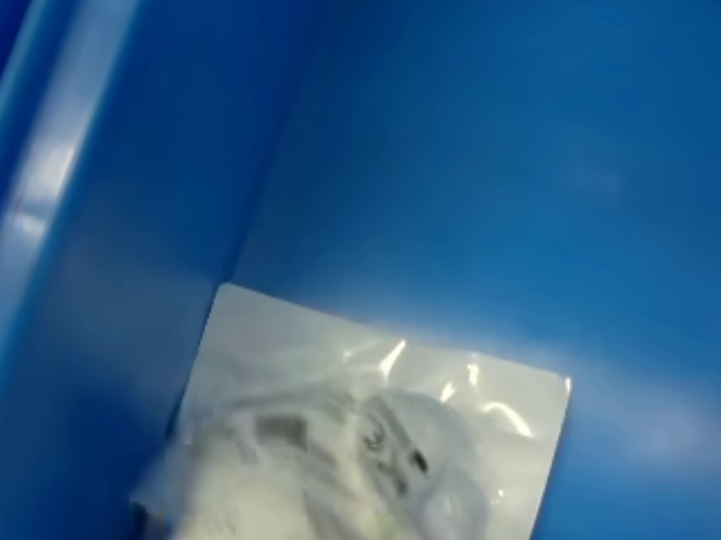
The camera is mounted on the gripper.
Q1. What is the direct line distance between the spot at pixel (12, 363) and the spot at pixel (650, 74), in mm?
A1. 174 mm.

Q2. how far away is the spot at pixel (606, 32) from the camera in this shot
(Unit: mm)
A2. 295 mm.

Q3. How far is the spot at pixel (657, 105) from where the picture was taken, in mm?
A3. 289 mm.

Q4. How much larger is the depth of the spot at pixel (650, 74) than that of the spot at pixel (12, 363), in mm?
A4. 132 mm.

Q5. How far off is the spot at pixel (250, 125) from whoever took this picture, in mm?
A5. 256 mm.

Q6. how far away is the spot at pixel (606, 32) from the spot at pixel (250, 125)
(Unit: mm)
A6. 85 mm.

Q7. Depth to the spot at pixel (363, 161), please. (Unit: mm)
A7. 282 mm.

